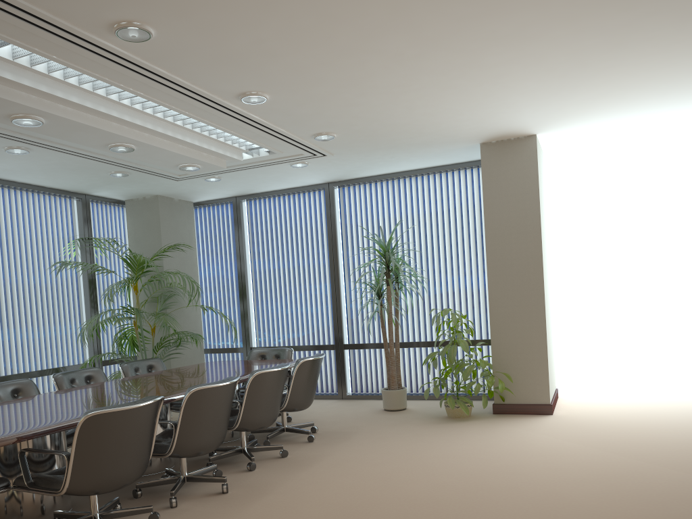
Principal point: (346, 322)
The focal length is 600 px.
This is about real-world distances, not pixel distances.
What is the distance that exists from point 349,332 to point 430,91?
4168mm

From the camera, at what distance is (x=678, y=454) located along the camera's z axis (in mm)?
4742

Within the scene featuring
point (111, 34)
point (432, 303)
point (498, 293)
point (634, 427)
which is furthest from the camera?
point (432, 303)

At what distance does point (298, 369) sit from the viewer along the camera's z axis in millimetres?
5792

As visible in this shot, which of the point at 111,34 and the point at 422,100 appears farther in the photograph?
the point at 422,100

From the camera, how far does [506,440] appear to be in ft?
18.2

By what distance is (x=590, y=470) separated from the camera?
4489 millimetres

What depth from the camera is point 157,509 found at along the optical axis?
423 cm

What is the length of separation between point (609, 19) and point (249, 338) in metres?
6.42

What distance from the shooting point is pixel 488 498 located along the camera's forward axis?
4.02 meters

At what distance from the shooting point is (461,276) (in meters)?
7.77

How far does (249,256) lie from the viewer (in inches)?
355

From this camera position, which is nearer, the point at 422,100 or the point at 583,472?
the point at 583,472

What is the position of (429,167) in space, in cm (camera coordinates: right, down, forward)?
(108, -201, 773)

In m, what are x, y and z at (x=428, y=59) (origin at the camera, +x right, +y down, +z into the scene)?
(0.58, -1.85, 4.18)

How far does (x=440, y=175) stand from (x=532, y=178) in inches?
64.2

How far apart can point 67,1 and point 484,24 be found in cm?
239

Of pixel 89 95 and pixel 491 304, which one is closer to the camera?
pixel 89 95

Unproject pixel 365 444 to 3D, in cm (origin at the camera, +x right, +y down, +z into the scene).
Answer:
(19, 117, 573)

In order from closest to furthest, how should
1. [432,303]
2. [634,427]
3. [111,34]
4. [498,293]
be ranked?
[111,34]
[634,427]
[498,293]
[432,303]

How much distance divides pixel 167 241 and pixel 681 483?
22.8ft

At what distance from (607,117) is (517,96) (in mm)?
1421

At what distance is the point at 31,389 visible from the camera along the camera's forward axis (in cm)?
551
